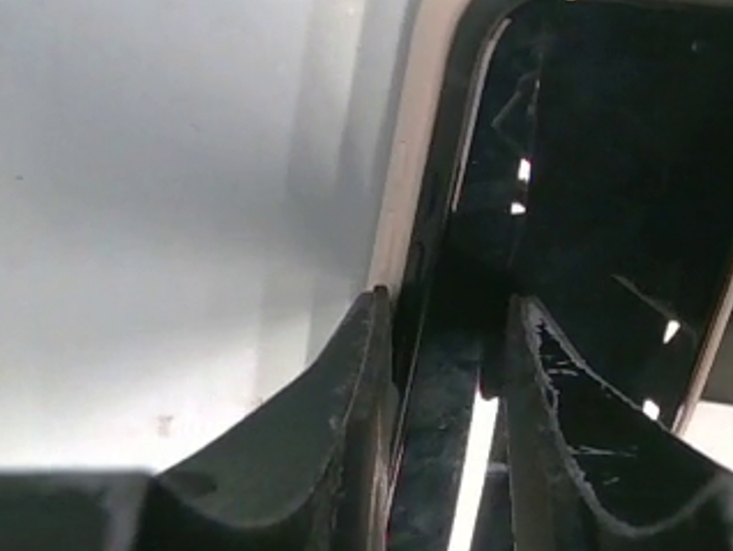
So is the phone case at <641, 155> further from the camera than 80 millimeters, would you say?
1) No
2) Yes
2)
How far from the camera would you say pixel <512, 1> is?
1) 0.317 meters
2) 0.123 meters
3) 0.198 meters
2)
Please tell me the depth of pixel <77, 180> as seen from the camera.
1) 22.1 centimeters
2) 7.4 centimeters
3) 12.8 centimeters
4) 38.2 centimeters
3)
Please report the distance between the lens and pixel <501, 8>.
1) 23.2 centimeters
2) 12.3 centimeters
2)
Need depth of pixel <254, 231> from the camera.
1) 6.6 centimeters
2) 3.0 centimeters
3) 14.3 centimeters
3)
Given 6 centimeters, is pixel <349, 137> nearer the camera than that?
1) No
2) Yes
1)
